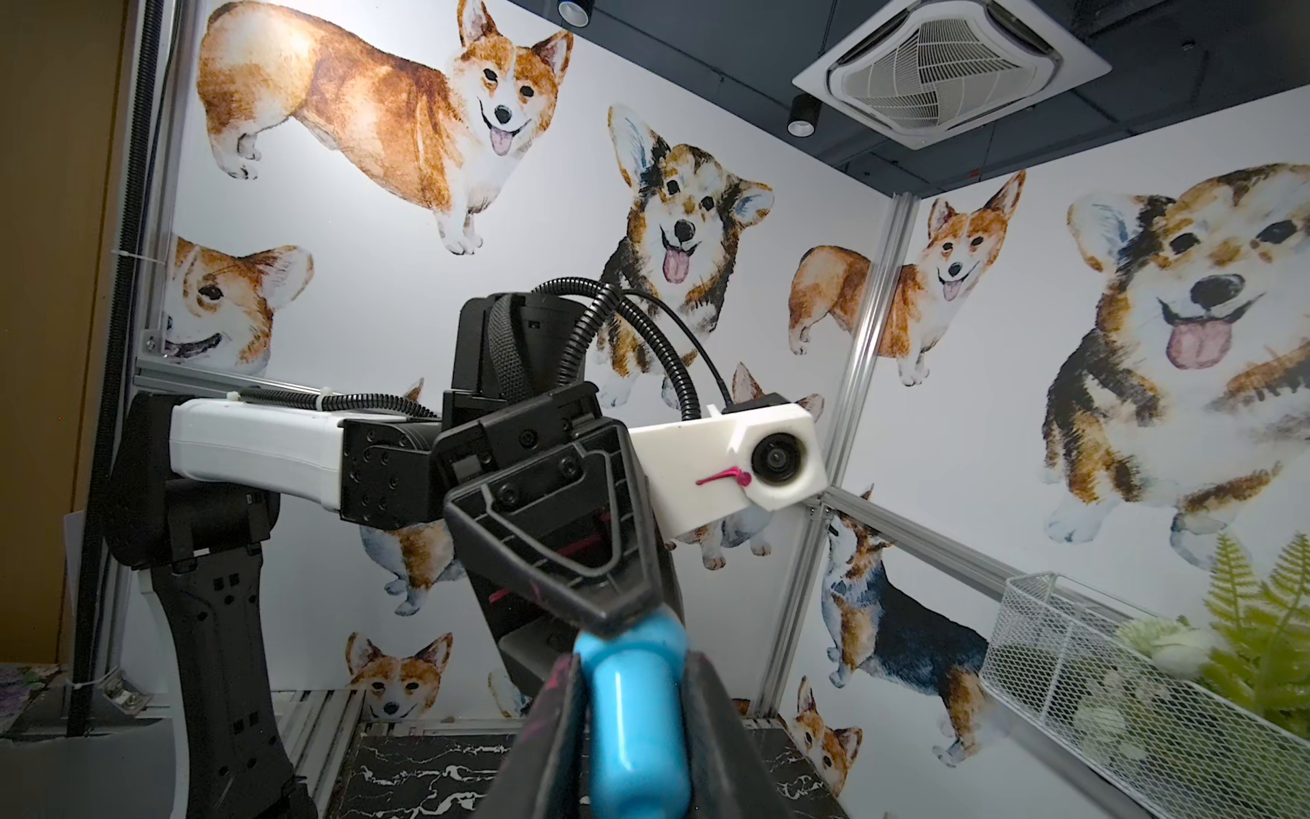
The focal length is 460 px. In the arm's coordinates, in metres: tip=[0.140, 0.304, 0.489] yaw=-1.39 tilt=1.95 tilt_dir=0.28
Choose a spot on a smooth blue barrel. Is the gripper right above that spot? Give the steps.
Smooth blue barrel: pixel (630, 709)
Going straight down, the gripper lands at: (639, 676)
Gap right in the picture ≈ -0.002 m
Gap up in the picture ≈ -0.016 m
Picture right, in the arm's axes = (cos(yaw), sin(yaw)) = (cos(-1.39), sin(-1.39)) = (0.180, -0.984)
Picture up, in the arm's axes = (-sin(yaw), cos(yaw)) = (0.984, 0.180)
Move = gap right × picture right + gap up × picture up = -0.002 × (0.180, -0.984) + (-0.016) × (0.984, 0.180) = (-0.016, -0.001) m
New position = tip + move = (0.140, 0.304) + (-0.016, -0.001) = (0.124, 0.303) m
Length of the move = √((-0.016)² + (-0.001)²) = 0.016 m
Lined up (within 0.02 m)? 0.016 < 0.02, so yes
